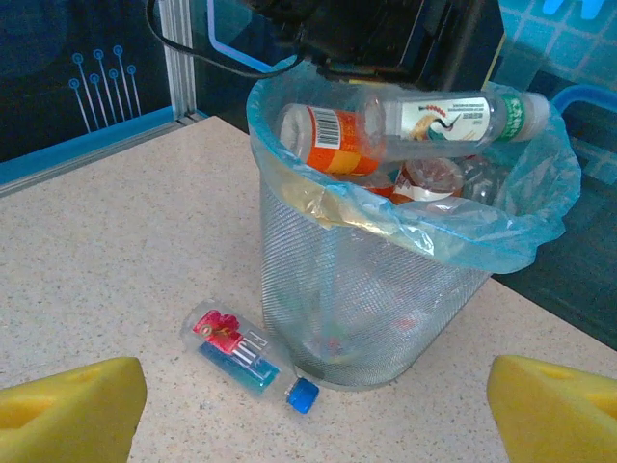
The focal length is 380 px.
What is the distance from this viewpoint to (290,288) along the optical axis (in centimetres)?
34.2

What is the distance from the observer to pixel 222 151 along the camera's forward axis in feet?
2.375

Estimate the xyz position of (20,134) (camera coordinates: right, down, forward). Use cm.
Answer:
(-48.9, -17.0, 63.1)

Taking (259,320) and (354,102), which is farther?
(259,320)

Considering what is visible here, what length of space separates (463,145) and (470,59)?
10.0cm

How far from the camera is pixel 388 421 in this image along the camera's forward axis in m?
0.411

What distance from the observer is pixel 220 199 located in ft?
2.062

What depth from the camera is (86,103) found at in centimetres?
68.9

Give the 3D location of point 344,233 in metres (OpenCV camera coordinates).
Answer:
(0.023, -0.001, 0.248)

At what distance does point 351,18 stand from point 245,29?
21.35 inches

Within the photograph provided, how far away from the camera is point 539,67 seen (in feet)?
1.384

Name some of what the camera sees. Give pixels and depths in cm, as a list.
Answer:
- worktop [97,241]: 52.9 cm
- bin [357,289]: 29.0 cm
- loose bottle [241,357]: 38.2 cm
- light-blue bag [501,231]: 21.6 cm

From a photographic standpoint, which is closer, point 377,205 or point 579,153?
point 377,205

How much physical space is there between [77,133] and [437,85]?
721 millimetres

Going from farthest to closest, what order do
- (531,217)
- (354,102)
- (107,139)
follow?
1. (107,139)
2. (354,102)
3. (531,217)

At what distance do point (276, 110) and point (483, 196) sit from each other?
0.636 ft

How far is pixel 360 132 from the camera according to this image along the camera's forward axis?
307mm

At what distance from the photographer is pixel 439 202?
217 mm
